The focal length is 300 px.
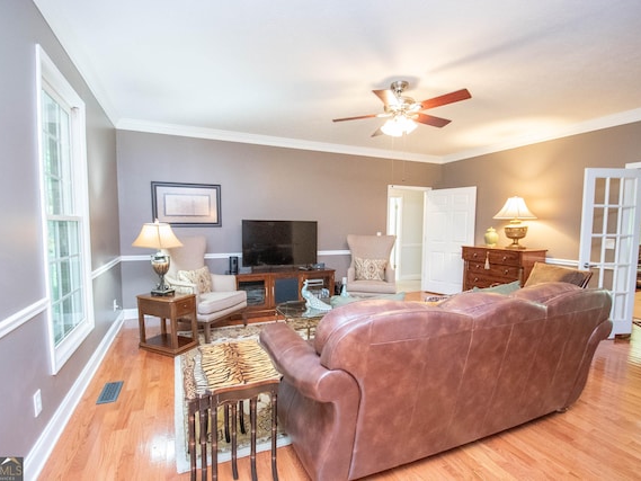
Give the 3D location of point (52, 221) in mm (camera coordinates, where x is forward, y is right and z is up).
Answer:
(2025, -1850, 132)

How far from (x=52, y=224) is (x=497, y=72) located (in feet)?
11.9

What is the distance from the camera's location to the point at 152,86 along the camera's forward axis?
110 inches

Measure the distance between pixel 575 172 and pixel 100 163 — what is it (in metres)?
5.61

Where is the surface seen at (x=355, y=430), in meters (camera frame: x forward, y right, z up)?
(1.30, 0.15, -0.82)

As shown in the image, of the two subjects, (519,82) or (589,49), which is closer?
(589,49)

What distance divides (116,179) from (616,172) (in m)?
5.86

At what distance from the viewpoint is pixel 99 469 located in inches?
60.7

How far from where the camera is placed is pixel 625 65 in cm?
249

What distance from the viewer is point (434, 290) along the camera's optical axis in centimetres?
574

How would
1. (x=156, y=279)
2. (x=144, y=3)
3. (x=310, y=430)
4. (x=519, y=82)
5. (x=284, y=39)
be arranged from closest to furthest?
(x=310, y=430), (x=144, y=3), (x=284, y=39), (x=519, y=82), (x=156, y=279)

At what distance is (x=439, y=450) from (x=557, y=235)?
388 cm

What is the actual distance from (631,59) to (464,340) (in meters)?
2.72

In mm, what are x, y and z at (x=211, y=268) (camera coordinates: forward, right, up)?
(4244, -1560, -399)

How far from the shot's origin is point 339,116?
11.8ft

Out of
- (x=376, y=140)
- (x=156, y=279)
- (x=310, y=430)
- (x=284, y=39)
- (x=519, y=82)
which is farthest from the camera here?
(x=376, y=140)

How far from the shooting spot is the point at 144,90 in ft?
9.50

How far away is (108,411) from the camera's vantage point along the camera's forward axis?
6.64 ft

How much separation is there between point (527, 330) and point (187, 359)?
2.66 m

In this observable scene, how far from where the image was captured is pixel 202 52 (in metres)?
2.25

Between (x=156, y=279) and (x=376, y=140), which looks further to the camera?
(x=376, y=140)

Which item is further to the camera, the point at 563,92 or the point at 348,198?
the point at 348,198

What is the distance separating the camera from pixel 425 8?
1806 millimetres
